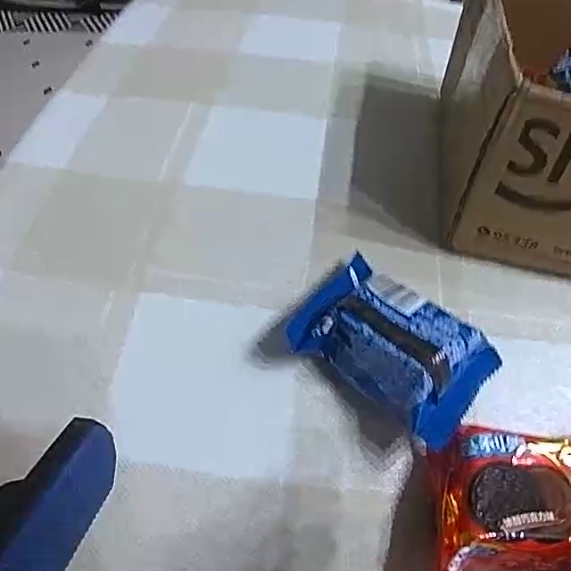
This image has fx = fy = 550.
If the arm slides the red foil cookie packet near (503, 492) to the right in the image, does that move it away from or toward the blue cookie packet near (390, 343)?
Away from
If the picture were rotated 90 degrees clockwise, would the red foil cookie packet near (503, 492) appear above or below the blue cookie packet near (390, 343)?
Below
